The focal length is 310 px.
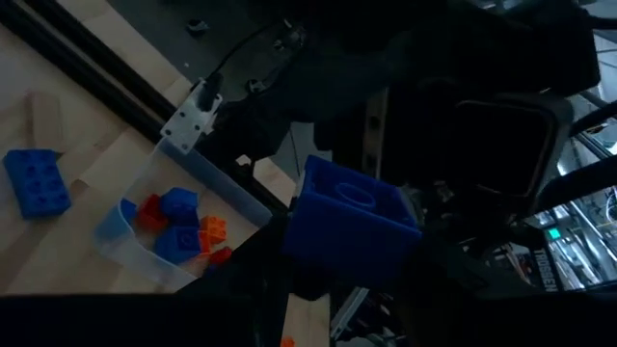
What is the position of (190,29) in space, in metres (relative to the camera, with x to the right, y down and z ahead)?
(-0.822, -1.004, 2.119)

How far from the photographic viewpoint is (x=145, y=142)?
0.441 metres

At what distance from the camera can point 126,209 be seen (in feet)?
1.099

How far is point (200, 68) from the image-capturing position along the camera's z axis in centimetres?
200.8

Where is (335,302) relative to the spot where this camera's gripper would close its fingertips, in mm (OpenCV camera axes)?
(39, 232, 511)

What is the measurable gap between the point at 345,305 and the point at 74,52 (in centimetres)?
58.4

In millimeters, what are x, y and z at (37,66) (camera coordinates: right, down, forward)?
(-324, -131, 366)

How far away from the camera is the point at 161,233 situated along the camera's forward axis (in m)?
0.376

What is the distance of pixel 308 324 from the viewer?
21.32 inches

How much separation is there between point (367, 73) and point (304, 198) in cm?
5.2

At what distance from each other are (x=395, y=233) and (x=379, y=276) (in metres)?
0.014

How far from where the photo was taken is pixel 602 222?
134.03 inches

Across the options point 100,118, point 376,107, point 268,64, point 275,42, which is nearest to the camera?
point 376,107

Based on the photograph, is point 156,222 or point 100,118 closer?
point 156,222

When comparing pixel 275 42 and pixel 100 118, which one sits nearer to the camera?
pixel 100 118

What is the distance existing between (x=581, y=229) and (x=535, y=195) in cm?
448.1

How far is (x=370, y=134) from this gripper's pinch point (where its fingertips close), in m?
0.069

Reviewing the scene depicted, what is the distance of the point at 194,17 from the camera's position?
7.330ft

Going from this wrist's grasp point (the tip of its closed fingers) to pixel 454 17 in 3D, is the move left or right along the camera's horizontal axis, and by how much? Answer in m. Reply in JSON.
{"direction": "right", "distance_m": 0.045}

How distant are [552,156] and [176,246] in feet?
1.156

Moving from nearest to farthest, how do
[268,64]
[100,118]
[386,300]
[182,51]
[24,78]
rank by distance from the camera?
[24,78]
[100,118]
[386,300]
[182,51]
[268,64]

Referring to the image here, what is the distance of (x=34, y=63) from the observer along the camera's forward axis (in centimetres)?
36.5

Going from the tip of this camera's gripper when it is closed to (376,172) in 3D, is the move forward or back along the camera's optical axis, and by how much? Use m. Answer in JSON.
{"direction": "forward", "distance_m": 0.057}

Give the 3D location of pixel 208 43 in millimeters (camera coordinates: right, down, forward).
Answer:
(-731, -949, 2226)

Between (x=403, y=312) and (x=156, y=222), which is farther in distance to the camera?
(x=156, y=222)

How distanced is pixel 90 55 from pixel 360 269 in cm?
49.4

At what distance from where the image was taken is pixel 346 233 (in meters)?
0.083
